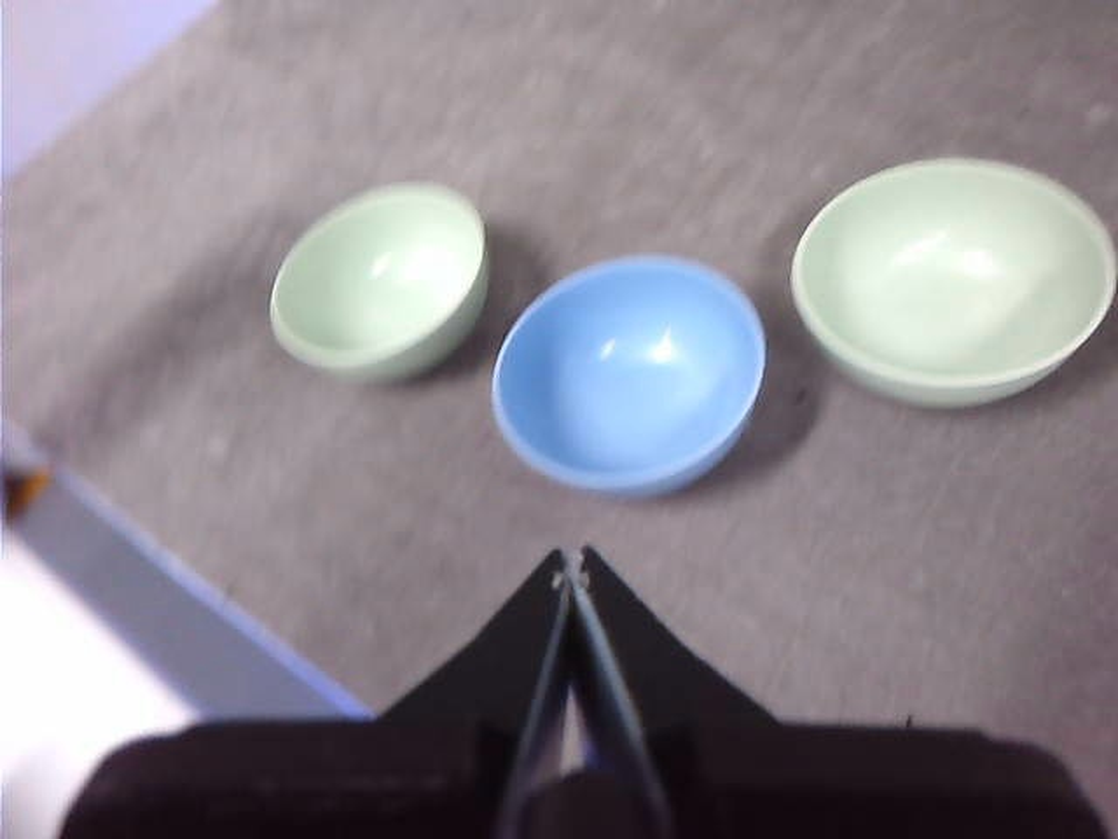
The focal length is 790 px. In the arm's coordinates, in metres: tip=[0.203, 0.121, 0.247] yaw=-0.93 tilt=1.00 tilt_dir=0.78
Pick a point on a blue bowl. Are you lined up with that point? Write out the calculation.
Blue bowl: at (629, 371)
Spot straight below the gripper: (689, 812)
Error right in the picture ≈ -0.015 m
Error up in the picture ≈ 0.221 m
Picture right, in the arm's axes = (cos(yaw), sin(yaw)) = (cos(-0.93), sin(-0.93)) = (0.598, -0.802)
Picture up, in the arm's axes = (-sin(yaw), cos(yaw)) = (0.802, 0.598)
Move = error right × picture right + error up × picture up = -0.015 × (0.598, -0.802) + 0.221 × (0.802, 0.598) = (0.168, 0.144) m
Target = tip + move = (0.203, 0.121) + (0.168, 0.144) = (0.371, 0.265) m
Length of the move = √(0.168² + 0.144²) = 0.221 m
Lined up (within 0.02 m)? 0.221 ≥ 0.02, so no
